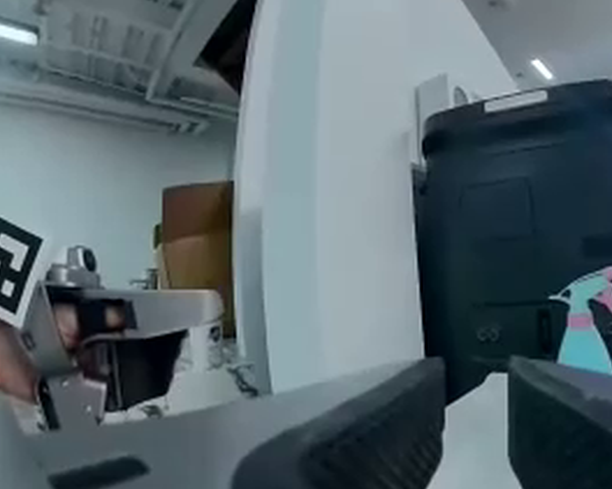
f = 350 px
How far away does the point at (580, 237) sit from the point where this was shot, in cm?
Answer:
It's 50 cm away.
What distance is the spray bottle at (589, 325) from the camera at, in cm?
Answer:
It's 31 cm away.
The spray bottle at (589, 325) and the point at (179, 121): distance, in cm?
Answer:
Looks like 415 cm.
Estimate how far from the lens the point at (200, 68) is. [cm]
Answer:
297 cm or so.
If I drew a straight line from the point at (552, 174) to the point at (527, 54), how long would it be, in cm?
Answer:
Looks like 626 cm.
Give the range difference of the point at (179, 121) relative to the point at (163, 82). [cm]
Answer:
Close to 61 cm.
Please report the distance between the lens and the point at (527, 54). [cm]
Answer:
477 cm, roughly.
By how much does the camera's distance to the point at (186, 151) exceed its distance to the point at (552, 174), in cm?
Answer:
By about 358 cm.
